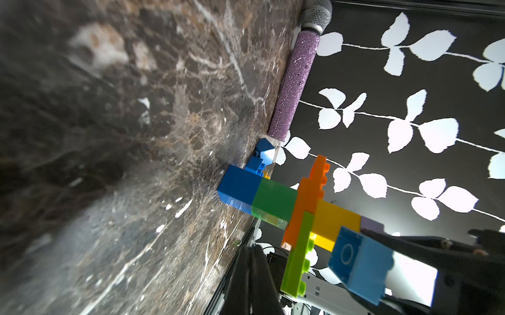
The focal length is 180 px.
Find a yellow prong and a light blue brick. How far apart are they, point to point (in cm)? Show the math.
Yellow prong: pixel (336, 221), depth ≈ 15.9 cm
Light blue brick: pixel (358, 267), depth ≈ 10.8 cm
Difference across the image ≈ 1.5 cm
Depth difference = 15.9 − 10.8 = 5.1 cm
Distance = √(difference across the image² + depth difference²) = √(1.5² + 5.1²) = 5.3 cm
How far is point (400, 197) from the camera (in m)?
0.628
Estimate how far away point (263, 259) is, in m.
0.081
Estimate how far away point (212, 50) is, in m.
0.106
